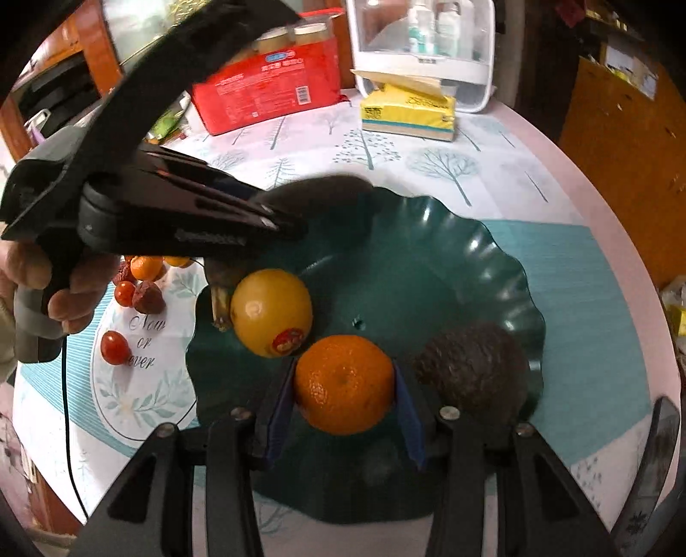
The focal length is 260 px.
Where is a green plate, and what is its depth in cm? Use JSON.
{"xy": [391, 269], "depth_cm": 19.3}
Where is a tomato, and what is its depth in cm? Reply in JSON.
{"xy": [124, 291], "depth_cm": 20.4}
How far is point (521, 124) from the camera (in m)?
0.353
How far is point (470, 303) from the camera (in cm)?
16.8
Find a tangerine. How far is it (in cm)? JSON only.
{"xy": [344, 384], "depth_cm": 9.9}
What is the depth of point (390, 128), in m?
0.317
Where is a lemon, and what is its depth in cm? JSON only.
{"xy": [270, 302], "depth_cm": 14.0}
